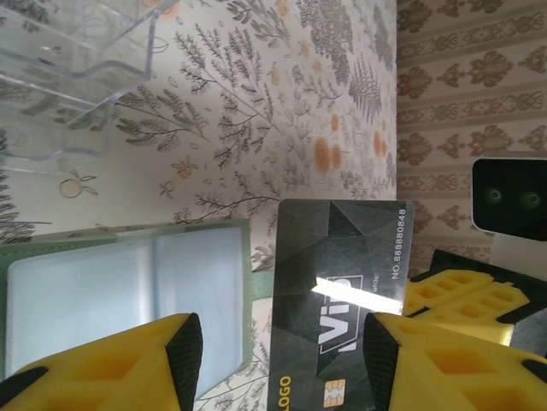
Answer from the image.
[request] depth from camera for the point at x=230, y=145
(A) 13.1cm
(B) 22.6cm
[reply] B
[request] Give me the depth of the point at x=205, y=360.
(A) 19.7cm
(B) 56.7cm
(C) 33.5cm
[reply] A
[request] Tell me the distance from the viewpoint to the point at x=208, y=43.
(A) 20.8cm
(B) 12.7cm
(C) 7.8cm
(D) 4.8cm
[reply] A
